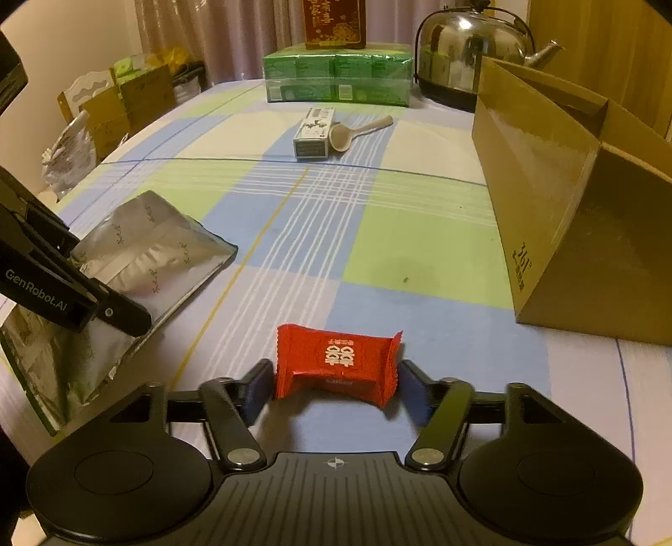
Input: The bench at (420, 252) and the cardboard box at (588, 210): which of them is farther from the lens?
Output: The bench.
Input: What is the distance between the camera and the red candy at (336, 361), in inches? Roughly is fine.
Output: Approximately 5 inches.
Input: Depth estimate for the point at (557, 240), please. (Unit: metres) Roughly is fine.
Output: Approximately 0.14 metres.
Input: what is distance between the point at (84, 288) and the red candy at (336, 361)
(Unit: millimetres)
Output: Approximately 126 millimetres.
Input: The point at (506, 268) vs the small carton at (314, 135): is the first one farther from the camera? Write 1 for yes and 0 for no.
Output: 0
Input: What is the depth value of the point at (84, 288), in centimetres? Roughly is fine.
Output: Approximately 11 centimetres.
